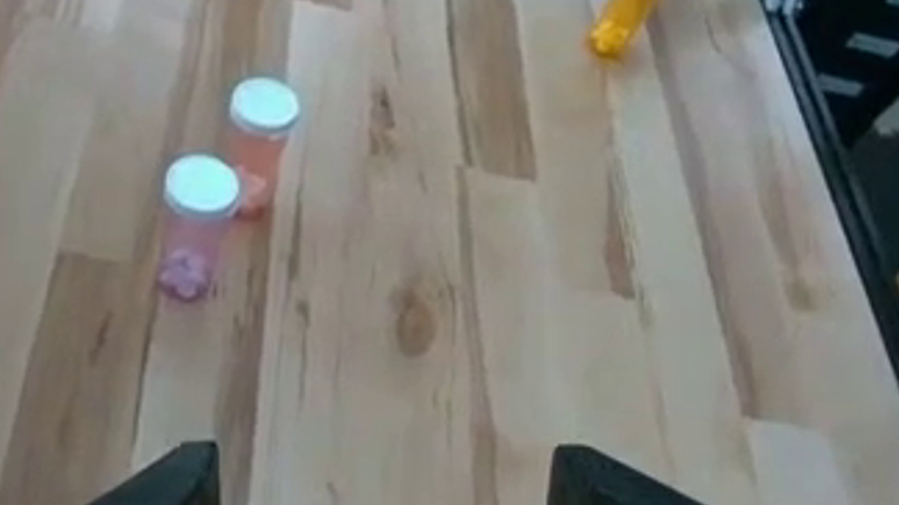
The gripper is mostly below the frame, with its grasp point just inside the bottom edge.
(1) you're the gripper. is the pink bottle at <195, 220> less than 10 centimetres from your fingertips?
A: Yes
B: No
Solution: B
